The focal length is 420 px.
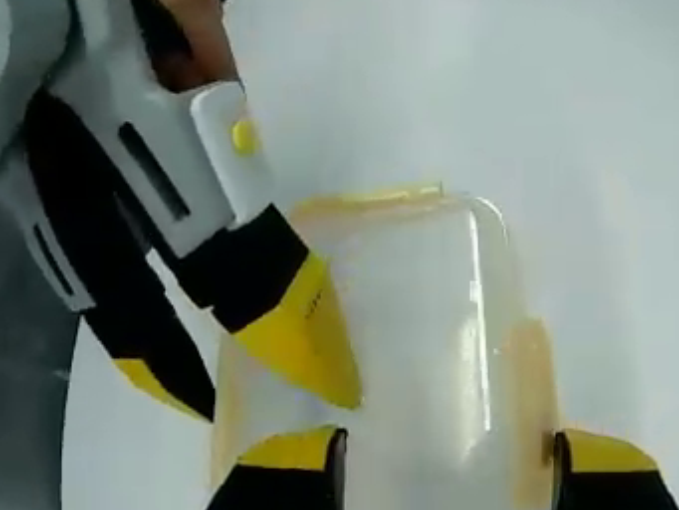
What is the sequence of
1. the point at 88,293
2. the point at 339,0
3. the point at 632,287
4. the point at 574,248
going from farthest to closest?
the point at 339,0 → the point at 574,248 → the point at 632,287 → the point at 88,293

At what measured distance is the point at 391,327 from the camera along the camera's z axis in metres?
0.222

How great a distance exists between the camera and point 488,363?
19.4 cm

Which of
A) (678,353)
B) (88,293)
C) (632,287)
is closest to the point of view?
(88,293)

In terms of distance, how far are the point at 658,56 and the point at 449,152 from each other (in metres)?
0.199

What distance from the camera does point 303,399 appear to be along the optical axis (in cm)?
22.3

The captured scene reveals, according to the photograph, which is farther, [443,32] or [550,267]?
[443,32]

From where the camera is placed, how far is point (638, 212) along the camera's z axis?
0.194m

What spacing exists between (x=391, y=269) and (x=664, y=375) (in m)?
0.159

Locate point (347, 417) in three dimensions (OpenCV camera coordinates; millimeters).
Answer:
(1, 85, 209)

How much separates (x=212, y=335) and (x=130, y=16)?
22.1cm

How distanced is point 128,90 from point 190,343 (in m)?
0.100

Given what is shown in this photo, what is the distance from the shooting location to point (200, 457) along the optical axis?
23.1cm

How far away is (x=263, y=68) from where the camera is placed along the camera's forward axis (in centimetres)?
39.3

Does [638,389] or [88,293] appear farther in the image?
[638,389]

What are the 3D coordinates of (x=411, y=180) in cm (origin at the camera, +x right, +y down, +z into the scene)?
(4.5, -4.7, 26.1)

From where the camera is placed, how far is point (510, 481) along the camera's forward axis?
16.4 cm

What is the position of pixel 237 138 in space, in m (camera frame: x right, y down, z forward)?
(-0.022, -0.024, 0.085)

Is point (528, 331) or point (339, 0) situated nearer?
point (528, 331)

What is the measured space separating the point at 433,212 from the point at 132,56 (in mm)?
199

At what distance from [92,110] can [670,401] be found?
24.5 cm

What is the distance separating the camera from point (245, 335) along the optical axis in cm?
10.4

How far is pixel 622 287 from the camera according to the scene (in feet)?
0.594
